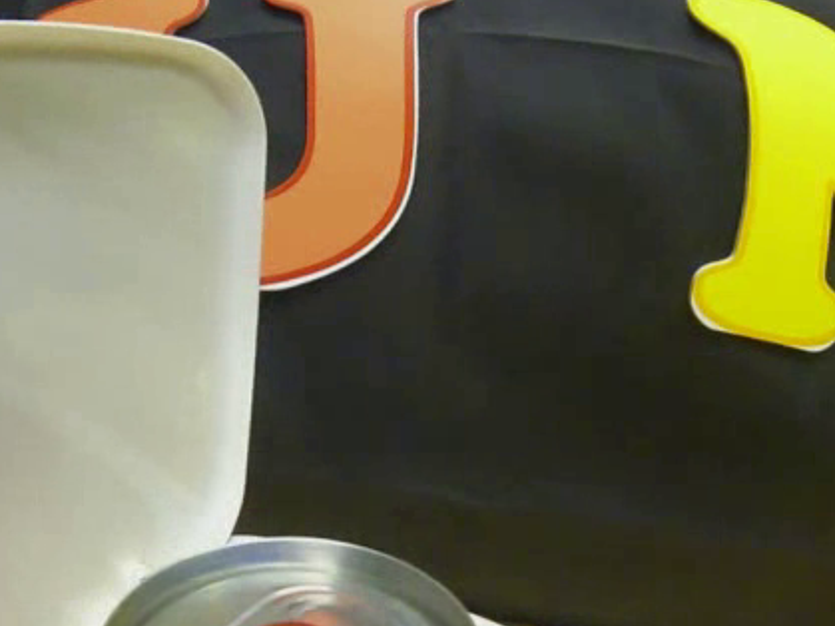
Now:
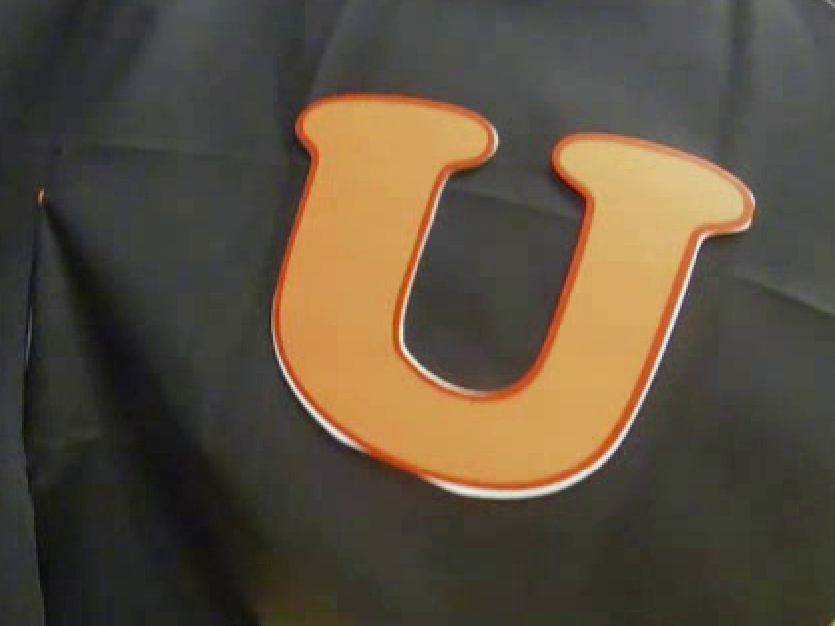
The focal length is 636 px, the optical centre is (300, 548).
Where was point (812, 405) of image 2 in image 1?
[574, 107]
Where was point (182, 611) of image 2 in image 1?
hidden
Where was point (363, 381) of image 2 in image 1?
hidden
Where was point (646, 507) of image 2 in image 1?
[464, 236]
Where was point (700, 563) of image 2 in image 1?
[539, 269]
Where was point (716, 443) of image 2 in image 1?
[502, 161]
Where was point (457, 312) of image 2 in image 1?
hidden
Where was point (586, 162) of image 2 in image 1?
out of view
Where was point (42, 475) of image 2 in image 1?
out of view
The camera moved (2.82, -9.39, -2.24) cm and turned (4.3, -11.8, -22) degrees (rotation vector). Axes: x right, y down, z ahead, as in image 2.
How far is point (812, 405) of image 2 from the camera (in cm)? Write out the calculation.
In image 1: (574, 107)
Lens distortion: too large to triangulate
Depth by eye ≈ 24.8 cm
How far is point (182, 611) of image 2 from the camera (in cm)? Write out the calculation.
In image 1: hidden, so can't triangulate
Depth by eye ≈ 62.5 cm
